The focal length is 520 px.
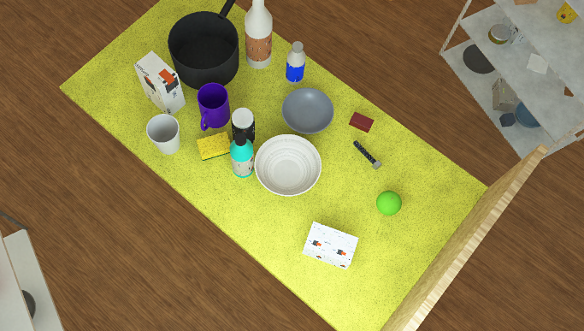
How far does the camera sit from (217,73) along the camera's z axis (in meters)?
1.466

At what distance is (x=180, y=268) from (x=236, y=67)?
3.012 ft

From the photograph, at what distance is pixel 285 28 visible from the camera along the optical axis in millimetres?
2529

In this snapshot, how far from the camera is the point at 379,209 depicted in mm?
1395

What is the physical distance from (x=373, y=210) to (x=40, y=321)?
137.0 cm

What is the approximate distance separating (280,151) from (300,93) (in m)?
0.192

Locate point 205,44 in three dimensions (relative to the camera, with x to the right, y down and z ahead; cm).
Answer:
(-26.5, -37.2, 159.7)

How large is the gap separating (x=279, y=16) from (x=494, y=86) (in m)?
1.053

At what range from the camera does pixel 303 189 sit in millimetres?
1408

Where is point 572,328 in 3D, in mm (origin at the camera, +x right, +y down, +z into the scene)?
(1079, 626, 2070)

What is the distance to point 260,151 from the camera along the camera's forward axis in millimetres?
1419

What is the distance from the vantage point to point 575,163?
233.7cm

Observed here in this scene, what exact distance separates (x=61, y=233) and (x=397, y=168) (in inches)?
55.33

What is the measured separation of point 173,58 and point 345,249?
0.703 metres

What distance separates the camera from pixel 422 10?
2608mm

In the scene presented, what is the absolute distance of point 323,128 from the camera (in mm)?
1475

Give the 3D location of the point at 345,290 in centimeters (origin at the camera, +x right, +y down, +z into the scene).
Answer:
(13.5, 31.9, 134.3)

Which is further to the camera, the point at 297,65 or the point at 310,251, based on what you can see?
the point at 297,65

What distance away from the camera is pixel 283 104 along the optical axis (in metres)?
1.498
